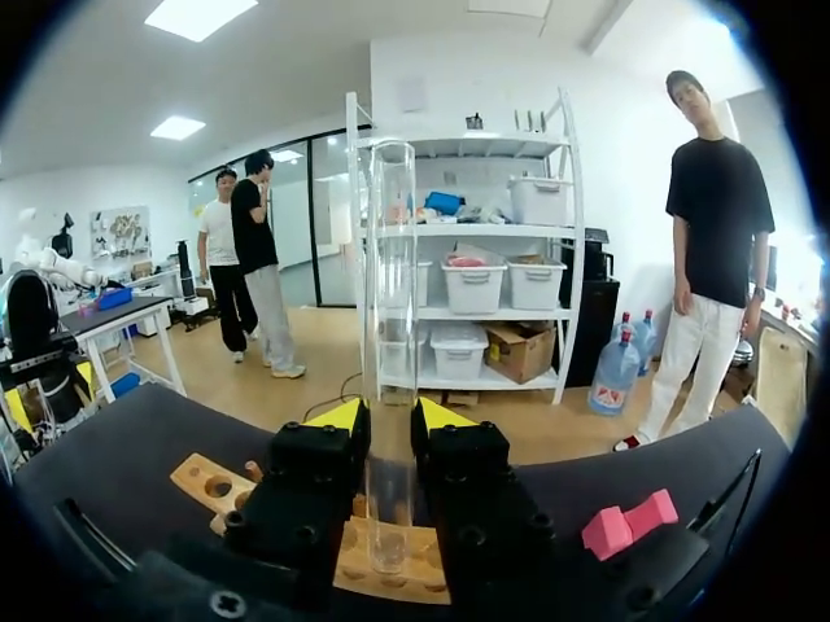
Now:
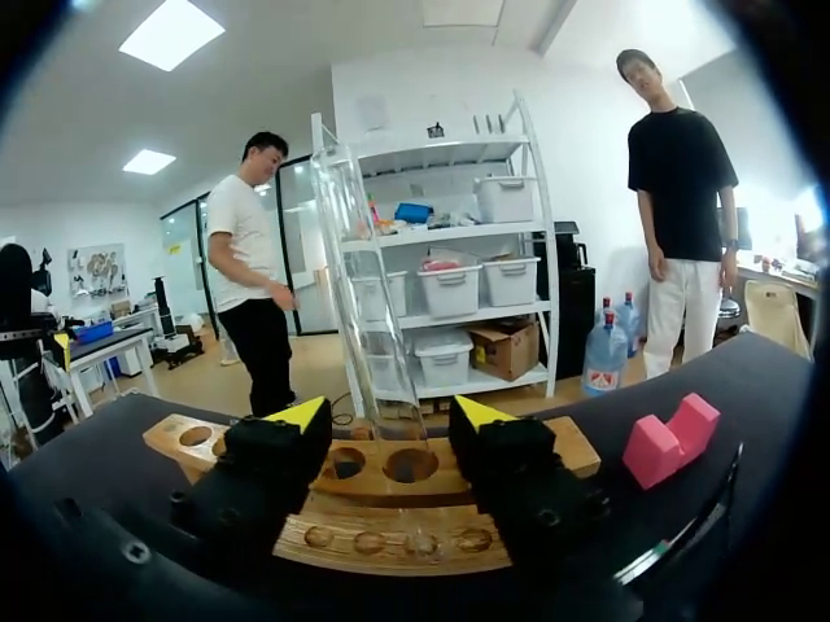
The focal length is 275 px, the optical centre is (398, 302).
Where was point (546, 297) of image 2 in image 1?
[567, 306]
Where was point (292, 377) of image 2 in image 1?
[307, 351]
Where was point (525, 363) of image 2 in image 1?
[537, 367]
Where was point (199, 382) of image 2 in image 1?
[215, 347]
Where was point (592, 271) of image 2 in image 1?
[616, 284]
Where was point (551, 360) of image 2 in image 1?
[563, 368]
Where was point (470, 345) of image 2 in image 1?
[485, 343]
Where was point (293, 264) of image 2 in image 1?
[319, 236]
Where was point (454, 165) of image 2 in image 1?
[490, 156]
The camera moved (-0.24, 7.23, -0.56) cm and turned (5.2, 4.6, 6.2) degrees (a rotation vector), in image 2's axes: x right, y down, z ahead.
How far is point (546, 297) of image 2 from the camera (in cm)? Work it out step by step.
In image 1: (567, 306)
Lens distortion: too large to triangulate
Estimated depth ≈ 135.1 cm
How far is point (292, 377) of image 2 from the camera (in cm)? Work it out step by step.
In image 1: (307, 351)
Lens distortion: too large to triangulate
Estimated depth ≈ 217.7 cm
